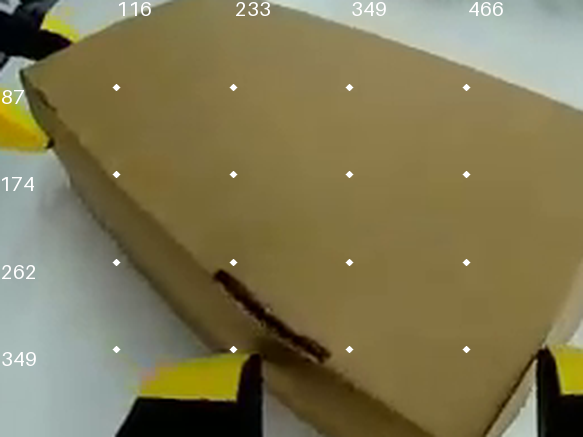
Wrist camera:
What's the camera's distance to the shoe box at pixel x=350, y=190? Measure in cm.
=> approx. 14.3 cm
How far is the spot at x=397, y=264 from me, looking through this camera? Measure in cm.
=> approx. 12.1 cm
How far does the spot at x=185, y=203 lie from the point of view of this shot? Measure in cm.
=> approx. 14.8 cm
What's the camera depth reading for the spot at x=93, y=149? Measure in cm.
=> approx. 17.7 cm
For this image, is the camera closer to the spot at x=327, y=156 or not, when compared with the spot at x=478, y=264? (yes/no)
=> no
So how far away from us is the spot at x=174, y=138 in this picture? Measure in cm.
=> approx. 17.4 cm
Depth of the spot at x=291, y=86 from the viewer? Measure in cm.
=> approx. 19.1 cm
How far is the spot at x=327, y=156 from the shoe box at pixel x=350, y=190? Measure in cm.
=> approx. 1.8 cm
